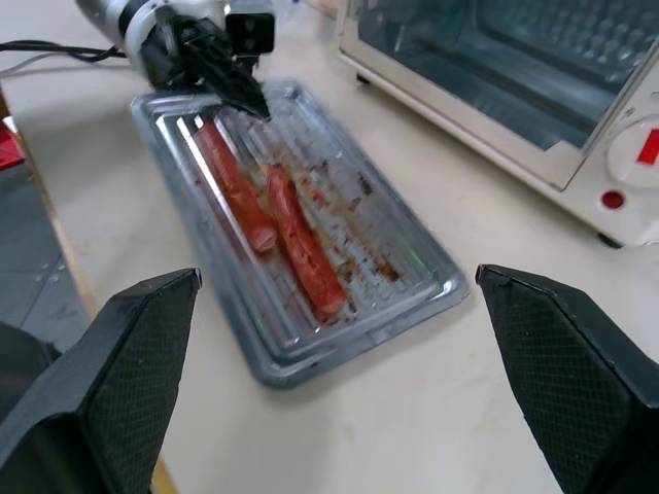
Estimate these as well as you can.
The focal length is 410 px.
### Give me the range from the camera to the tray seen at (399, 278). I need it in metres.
~0.267 metres.

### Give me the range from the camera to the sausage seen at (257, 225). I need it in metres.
~0.268 metres.

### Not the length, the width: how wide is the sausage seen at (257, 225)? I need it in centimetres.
~2.1 centimetres.

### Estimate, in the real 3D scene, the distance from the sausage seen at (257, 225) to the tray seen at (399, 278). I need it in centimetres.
~9.9 centimetres.

